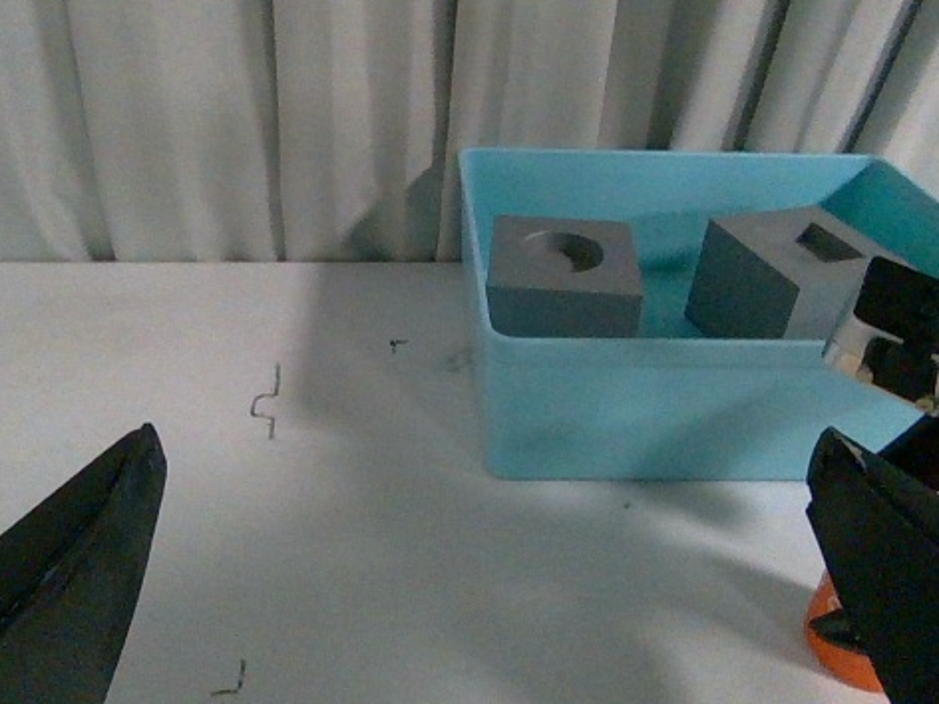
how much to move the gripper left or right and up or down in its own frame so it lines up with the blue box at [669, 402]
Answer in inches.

5.1 to the right and 7.4 down

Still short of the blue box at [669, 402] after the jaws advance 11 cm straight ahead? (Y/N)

Y.

